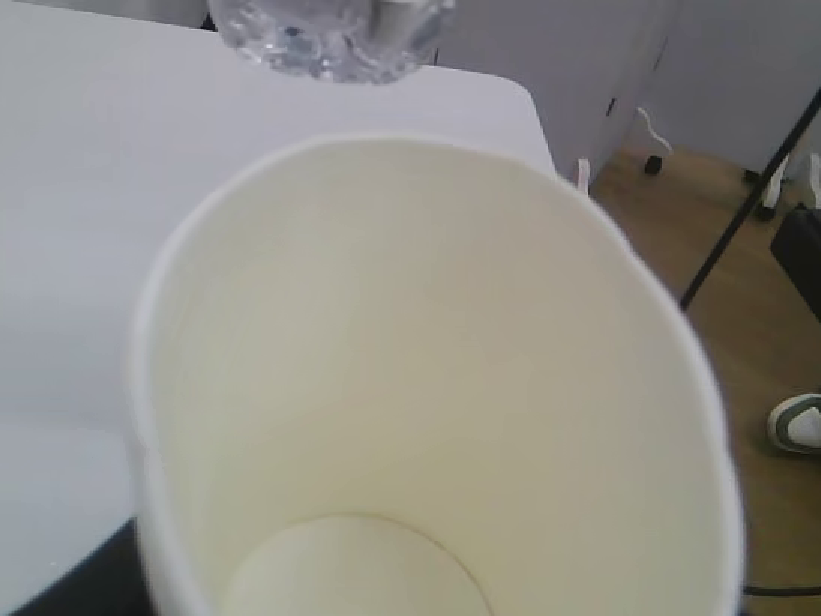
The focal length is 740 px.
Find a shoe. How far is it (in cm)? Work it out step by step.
Location: (802, 424)
Endpoints: (802, 395), (802, 452)
Apparent size = 452 - 395 = 57 px
Physical size ≈ 10.1 cm
Depth = focal length · physical size / apparent size = 740 · 10.1 / 57 = 131.1 cm
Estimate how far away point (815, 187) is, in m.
1.89
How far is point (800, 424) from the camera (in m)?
1.30
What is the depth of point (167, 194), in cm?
34.9
